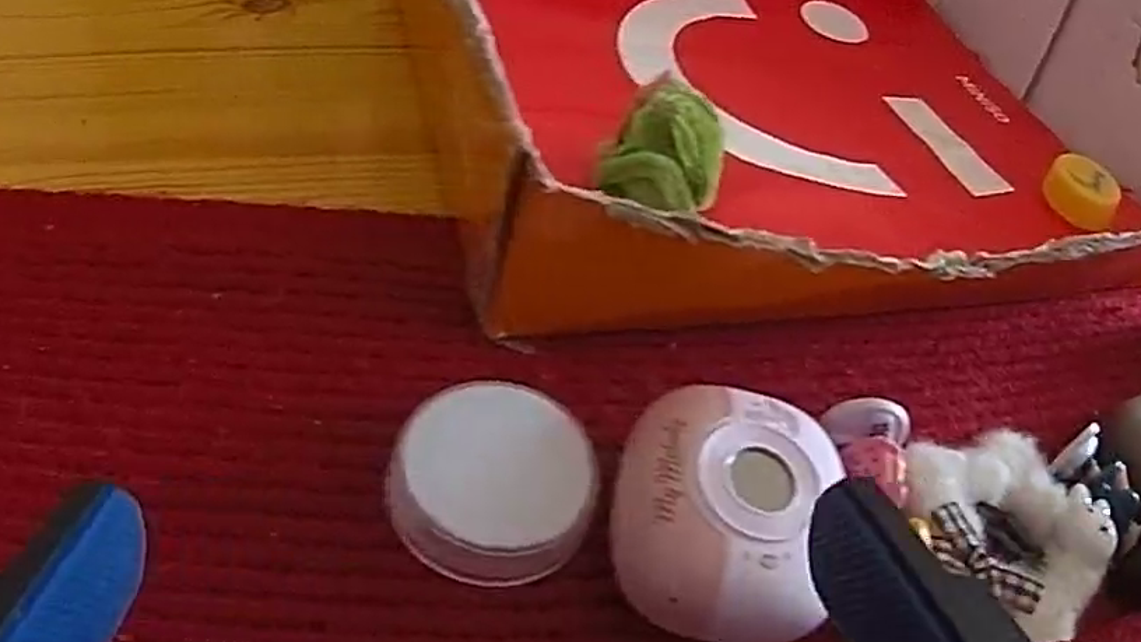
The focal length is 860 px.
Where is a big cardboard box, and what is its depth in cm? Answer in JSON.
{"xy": [910, 4], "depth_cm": 37.0}
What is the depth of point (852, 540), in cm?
9.4
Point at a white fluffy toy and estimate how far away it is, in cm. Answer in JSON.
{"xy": [989, 502], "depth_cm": 15.7}
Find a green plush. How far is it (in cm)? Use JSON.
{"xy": [663, 162], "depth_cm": 19.4}
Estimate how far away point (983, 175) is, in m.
0.267
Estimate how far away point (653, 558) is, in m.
0.135
